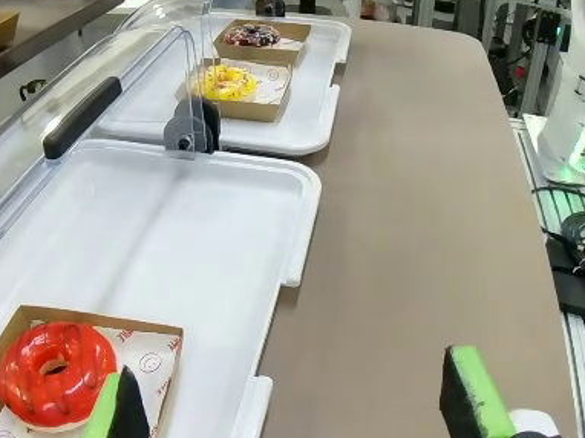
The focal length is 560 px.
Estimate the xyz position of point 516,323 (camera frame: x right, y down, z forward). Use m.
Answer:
(0.206, 0.095, 0.475)

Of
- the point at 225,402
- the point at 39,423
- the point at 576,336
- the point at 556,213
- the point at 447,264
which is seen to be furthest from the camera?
the point at 556,213

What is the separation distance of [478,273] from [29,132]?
419 millimetres

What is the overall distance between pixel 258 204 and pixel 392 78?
39.9 cm

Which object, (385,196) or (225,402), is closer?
(225,402)

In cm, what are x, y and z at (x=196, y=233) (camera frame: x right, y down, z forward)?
(-9.4, 1.4, 53.9)

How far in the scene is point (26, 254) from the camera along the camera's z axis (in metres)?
0.502

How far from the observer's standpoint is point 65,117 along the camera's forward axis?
31.8 centimetres

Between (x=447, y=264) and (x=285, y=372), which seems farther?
(x=447, y=264)

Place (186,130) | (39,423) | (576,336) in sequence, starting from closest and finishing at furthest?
1. (39,423)
2. (186,130)
3. (576,336)

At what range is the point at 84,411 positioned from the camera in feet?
1.154

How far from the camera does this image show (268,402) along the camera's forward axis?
1.245 ft

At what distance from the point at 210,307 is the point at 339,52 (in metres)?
0.545

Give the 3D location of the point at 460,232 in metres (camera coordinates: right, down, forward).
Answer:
(0.178, 0.014, 0.572)

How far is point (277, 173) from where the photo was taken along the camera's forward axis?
0.598 metres

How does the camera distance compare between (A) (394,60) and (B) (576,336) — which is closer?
(B) (576,336)

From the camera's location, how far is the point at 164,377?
397 millimetres

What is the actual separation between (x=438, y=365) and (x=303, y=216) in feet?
0.636

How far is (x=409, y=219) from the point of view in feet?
1.910

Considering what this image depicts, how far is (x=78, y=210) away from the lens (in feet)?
1.823

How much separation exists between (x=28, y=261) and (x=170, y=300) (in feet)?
0.508

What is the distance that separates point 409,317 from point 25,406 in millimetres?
322

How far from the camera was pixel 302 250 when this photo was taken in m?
0.501
